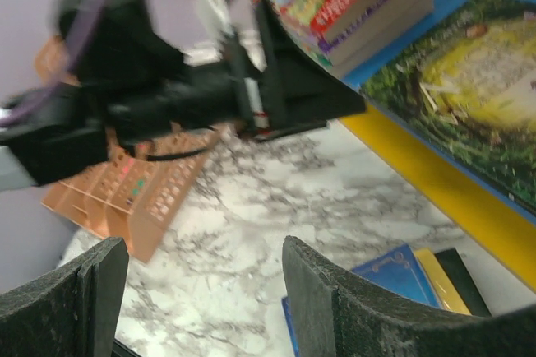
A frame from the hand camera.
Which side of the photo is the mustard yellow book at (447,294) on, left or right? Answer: right
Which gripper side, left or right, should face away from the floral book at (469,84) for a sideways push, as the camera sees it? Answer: left
